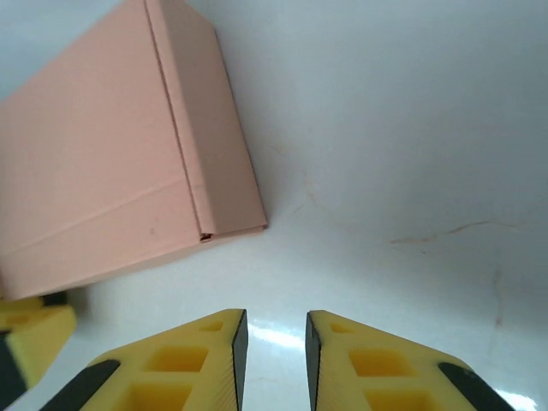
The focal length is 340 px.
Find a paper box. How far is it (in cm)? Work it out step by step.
Location: (112, 163)
Endpoints: (76, 40), (138, 263)
Apparent size = √((138 − 76)² + (263 − 40)²) = 231 px
True size ≈ 9.8 cm
Depth = focal length × true size / apparent size = 340 × 9.8 / 231 = 14.4 cm
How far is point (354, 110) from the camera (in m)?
0.134
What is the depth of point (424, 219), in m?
0.125
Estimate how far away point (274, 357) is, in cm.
15.5
